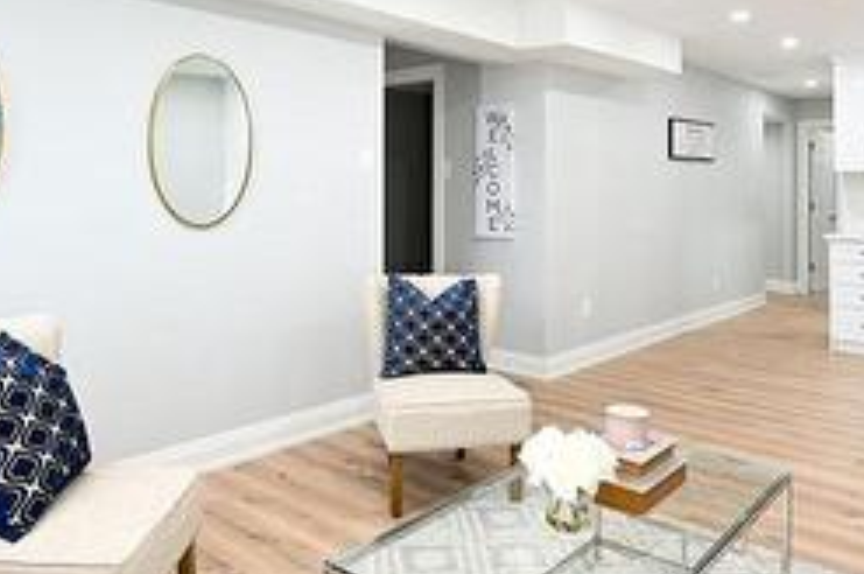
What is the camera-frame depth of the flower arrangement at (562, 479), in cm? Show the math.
Edges: (568, 427), (568, 533)
Physical size parallel to the image plane ≈ 26.6 cm
Size in pixels = 533 − 427 = 106 px
Focal length ≈ 730 px
Depth = focal length × physical size / size in pixels = 730 × 26.6 / 106 = 183.2 cm
